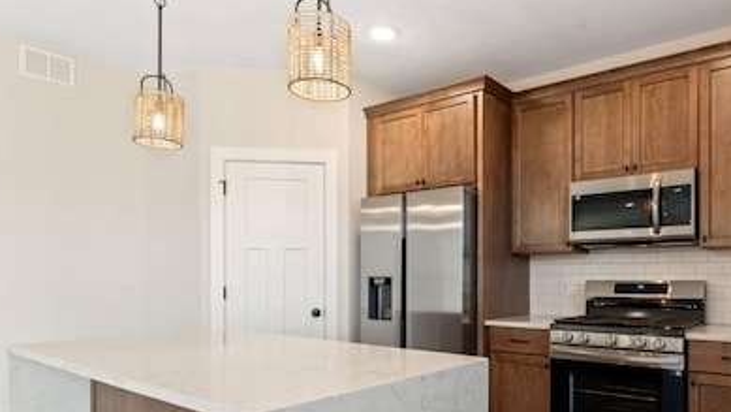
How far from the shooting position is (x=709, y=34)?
126 inches

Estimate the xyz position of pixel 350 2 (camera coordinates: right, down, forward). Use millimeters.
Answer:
(-60, -1068, 3147)

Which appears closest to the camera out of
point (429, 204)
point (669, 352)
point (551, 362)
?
point (669, 352)

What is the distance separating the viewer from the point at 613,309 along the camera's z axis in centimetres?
343

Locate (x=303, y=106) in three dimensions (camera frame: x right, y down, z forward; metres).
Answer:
(-0.42, -0.71, 4.31)

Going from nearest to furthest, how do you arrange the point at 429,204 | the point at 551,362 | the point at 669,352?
the point at 669,352 < the point at 551,362 < the point at 429,204

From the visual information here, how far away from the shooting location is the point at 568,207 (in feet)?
11.5

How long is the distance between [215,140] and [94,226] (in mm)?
1012

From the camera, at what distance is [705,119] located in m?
2.96

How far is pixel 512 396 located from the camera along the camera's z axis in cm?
344

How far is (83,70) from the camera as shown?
4.30 meters

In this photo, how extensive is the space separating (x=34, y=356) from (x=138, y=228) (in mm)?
2219

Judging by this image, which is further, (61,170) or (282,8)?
(61,170)

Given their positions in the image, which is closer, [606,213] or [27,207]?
[606,213]

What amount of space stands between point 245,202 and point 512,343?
6.93 feet

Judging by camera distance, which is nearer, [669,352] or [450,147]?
[669,352]

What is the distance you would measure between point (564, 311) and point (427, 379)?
2.41m

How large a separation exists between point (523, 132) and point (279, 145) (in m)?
1.75

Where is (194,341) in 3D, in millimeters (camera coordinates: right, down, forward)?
(-719, 588, 2564)

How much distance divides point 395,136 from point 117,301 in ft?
7.57

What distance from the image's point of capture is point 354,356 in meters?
2.03

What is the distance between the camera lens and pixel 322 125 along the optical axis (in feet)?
14.2

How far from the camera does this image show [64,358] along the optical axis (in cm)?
220
